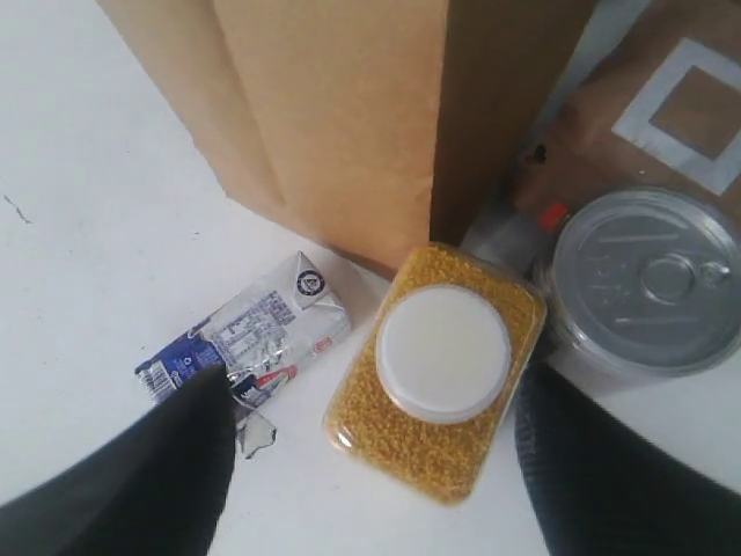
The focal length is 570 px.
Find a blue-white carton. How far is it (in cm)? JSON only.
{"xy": [249, 336], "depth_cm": 28.6}
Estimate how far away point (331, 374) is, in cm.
32.7
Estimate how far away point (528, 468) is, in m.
0.111
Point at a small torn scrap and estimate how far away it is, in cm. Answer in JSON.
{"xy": [256, 430], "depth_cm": 31.9}
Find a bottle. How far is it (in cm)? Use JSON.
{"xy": [437, 371], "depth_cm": 16.8}
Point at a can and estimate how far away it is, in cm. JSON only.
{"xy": [643, 284], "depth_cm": 21.7}
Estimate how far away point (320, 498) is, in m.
0.304
